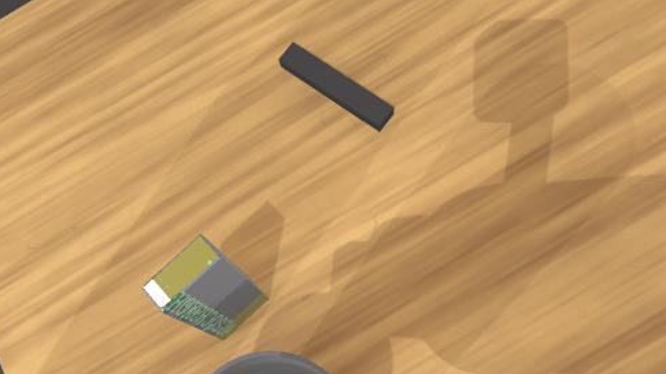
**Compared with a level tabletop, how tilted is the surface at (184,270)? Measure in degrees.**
Approx. 0 degrees.

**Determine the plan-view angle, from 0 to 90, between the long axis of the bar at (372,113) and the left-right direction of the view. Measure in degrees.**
Approx. 38 degrees.

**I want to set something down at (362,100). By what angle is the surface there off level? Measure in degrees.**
Approx. 0 degrees.

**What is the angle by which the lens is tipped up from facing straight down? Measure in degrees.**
Approx. 20 degrees.

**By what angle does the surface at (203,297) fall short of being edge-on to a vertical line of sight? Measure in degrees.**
Approx. 0 degrees.

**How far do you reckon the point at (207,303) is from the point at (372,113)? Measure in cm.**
Approx. 12.8cm.

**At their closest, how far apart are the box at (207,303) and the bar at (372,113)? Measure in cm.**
Approx. 9.5cm.

